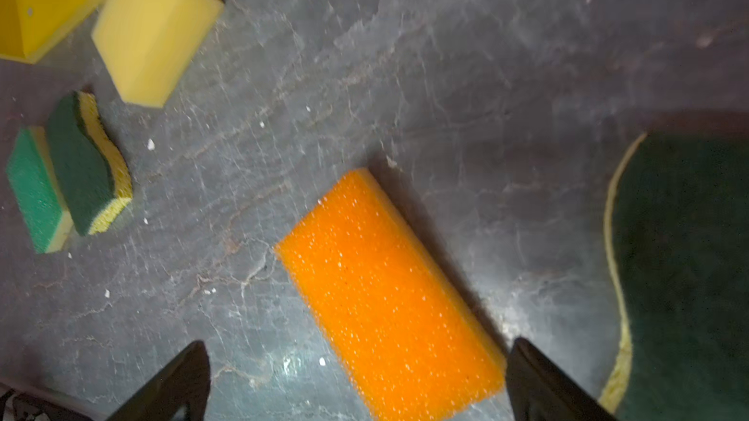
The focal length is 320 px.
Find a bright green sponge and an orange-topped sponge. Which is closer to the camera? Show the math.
Bright green sponge: at (31, 175), depth: about 34.3 cm
Orange-topped sponge: at (415, 349), depth: about 15.2 cm
Compare the depths: 15.2 < 34.3
Closer to the camera: orange-topped sponge
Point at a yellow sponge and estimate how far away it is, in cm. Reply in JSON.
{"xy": [163, 7], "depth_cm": 21.2}
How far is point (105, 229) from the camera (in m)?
0.31
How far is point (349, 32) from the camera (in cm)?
18.4
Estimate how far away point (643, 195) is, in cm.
11.0
